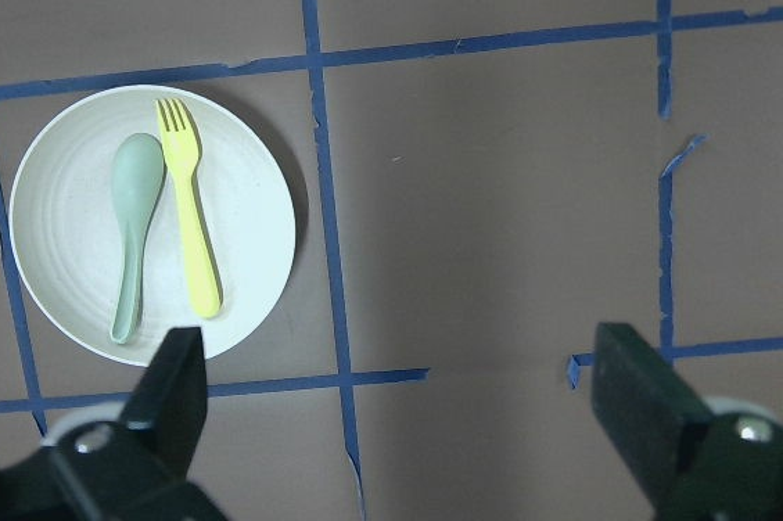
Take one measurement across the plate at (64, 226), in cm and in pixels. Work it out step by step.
Physical span ≈ 19.6 cm
Edges: (11, 241), (291, 206)
Span in the image = √((291 - 11)² + (241 - 206)²) = 282 px
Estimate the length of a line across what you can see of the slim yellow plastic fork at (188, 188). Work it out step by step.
Physical span ≈ 15.5 cm
Edges: (173, 99), (211, 316)
Span in the image = √((211 - 173)² + (316 - 99)²) = 220 px
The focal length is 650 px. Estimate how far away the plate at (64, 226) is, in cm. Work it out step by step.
Distance from the camera = focal length · physical span / span in the image = 650 · 19.6 / 282 = 45.2 cm
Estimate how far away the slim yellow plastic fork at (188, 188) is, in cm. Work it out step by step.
Distance from the camera = focal length · physical span / span in the image = 650 · 15.5 / 220 = 45.8 cm
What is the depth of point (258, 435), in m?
0.50
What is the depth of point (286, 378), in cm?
49.0
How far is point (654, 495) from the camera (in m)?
0.11
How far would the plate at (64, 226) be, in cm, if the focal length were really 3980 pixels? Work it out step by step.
Distance from the camera = focal length · physical span / span in the image = 3980 · 19.6 / 282 = 276.6 cm
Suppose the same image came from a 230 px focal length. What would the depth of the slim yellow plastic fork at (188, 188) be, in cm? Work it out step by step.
Distance from the camera = focal length · physical span / span in the image = 230 · 15.5 / 220 = 16.2 cm
